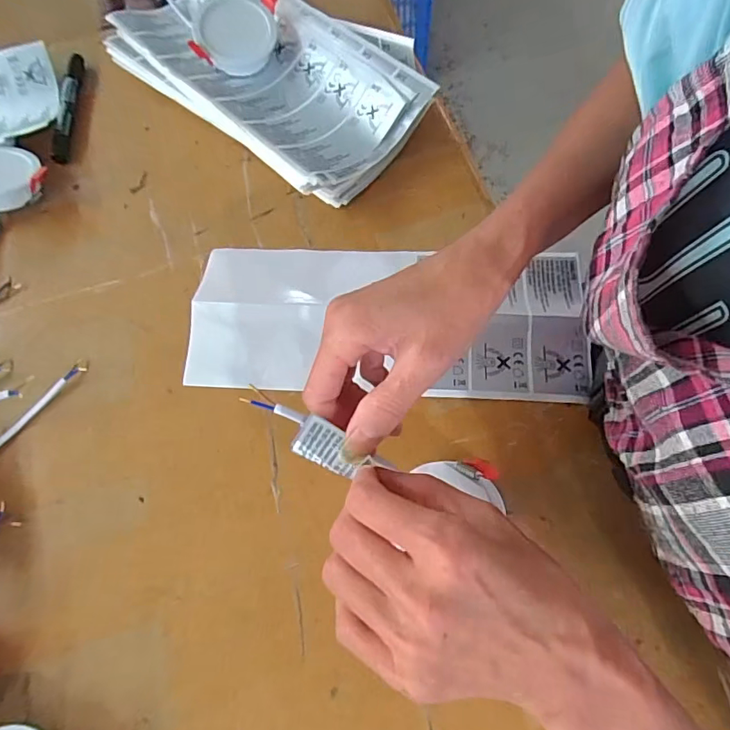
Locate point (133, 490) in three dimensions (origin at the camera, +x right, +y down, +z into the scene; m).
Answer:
(-0.160, 0.087, 0.335)

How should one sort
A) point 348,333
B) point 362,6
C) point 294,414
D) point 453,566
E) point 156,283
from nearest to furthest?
point 453,566
point 348,333
point 294,414
point 156,283
point 362,6

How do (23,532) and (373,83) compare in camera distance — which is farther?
(373,83)

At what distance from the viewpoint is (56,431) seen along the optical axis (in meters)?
0.351

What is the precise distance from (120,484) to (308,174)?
0.878ft

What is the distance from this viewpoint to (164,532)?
12.75 inches

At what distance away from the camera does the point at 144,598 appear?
30.7 centimetres

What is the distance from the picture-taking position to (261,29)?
17.40 inches

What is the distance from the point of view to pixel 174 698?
0.284 metres

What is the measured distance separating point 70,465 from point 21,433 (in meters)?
0.047

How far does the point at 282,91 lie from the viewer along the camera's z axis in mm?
444

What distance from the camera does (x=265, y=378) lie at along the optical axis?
36.2cm

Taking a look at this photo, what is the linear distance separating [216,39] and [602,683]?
1.733 feet

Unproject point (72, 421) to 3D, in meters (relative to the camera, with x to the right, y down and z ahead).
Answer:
(-0.213, 0.041, 0.354)

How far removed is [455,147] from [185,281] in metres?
0.264

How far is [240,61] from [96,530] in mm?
407

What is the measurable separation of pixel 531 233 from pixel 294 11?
0.379 metres

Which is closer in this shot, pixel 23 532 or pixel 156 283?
pixel 23 532

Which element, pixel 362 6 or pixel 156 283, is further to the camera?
pixel 362 6

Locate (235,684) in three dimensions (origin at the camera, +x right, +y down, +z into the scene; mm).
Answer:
(-76, 188, 286)

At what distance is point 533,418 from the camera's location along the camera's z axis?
1.096 ft

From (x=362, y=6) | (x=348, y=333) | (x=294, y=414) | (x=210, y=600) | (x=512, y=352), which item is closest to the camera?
(x=348, y=333)

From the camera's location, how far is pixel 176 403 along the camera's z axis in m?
0.356
